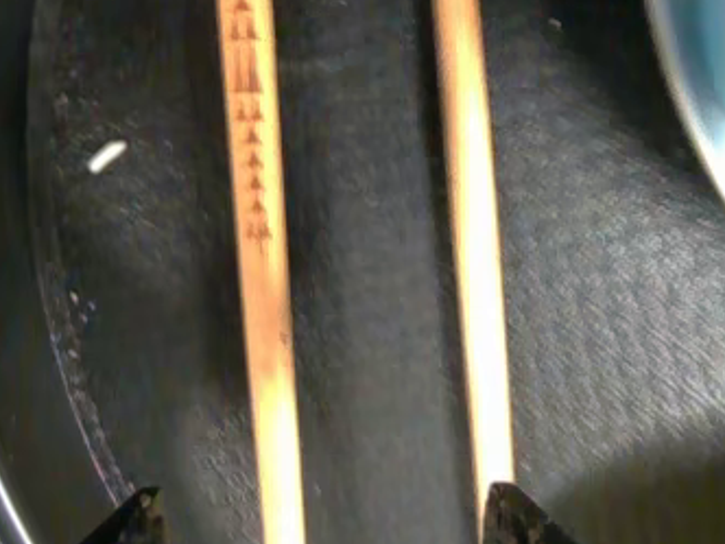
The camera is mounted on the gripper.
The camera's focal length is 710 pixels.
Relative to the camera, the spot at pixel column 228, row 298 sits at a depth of 130 mm.
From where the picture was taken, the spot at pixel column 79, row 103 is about 117 mm away.
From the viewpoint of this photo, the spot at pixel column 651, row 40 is 111 mm away.
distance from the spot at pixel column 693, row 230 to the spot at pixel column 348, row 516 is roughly 87 mm
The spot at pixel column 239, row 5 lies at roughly 106 mm from the camera.
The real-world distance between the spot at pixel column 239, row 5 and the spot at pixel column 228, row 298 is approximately 51 mm.
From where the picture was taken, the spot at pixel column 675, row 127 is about 116 mm away.
